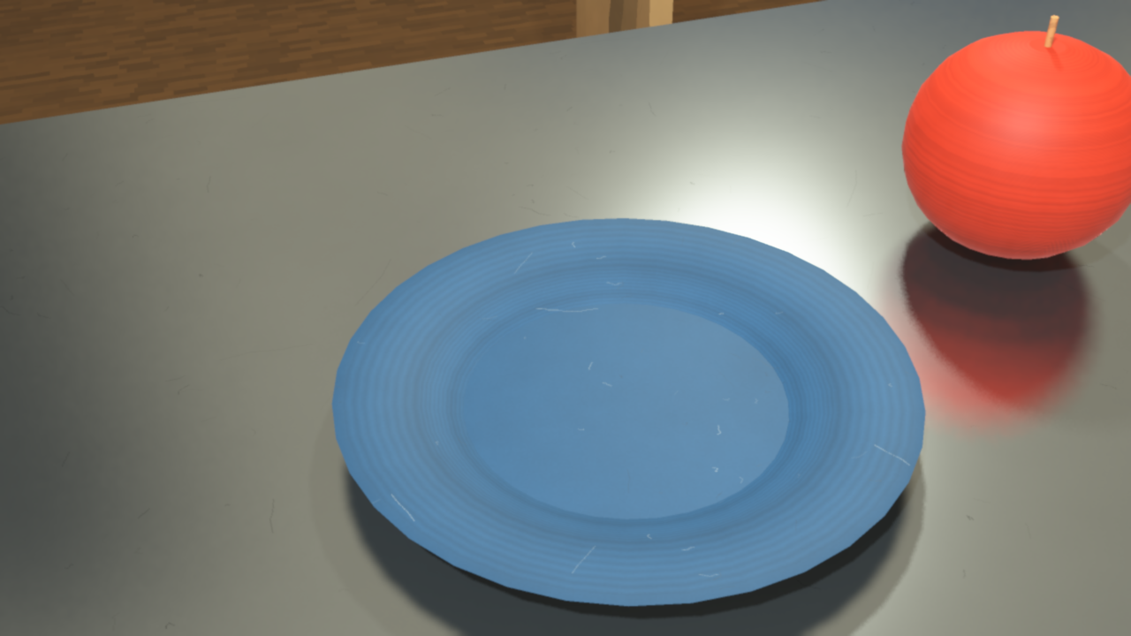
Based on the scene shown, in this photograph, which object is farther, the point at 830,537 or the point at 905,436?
the point at 905,436

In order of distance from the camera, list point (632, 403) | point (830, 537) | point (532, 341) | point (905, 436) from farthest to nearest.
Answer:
point (532, 341) > point (632, 403) > point (905, 436) > point (830, 537)

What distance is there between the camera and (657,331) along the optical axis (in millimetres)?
395

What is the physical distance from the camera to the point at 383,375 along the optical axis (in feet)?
1.198

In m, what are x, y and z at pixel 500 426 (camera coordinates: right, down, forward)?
(-0.020, 0.033, 0.358)

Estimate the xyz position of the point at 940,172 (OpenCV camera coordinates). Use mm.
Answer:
(128, -50, 405)

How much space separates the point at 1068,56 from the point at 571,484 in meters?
0.221

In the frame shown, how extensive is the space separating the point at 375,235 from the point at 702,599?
0.707ft

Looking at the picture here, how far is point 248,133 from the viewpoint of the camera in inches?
20.31

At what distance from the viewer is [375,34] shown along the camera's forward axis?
2618mm

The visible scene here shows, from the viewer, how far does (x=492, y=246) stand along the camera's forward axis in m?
0.418

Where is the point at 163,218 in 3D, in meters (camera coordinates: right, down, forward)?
(-0.157, -0.039, 0.461)

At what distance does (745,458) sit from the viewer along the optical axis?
34.6cm

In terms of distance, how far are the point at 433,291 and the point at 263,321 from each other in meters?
0.061

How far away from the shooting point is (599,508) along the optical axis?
1.085ft

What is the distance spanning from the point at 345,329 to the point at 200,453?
0.070 meters

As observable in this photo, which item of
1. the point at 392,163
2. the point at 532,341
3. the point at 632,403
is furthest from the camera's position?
the point at 392,163

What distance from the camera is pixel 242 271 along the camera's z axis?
43.2cm

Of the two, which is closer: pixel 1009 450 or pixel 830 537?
pixel 830 537

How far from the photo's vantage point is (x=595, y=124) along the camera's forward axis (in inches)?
20.47

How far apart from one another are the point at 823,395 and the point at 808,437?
1.9cm

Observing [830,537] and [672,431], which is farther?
[672,431]

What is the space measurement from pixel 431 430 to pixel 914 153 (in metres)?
0.198
